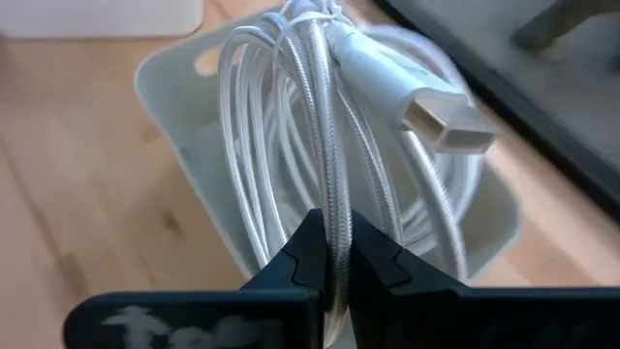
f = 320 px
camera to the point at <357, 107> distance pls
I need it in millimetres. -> 87 mm from the camera.
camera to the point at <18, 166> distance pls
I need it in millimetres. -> 230 mm from the camera.
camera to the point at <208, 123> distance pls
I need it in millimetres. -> 237 mm from the camera.
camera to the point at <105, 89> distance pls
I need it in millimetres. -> 265 mm from the camera.
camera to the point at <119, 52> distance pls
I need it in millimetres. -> 282 mm from the camera.
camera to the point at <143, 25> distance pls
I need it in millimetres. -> 278 mm from the camera.
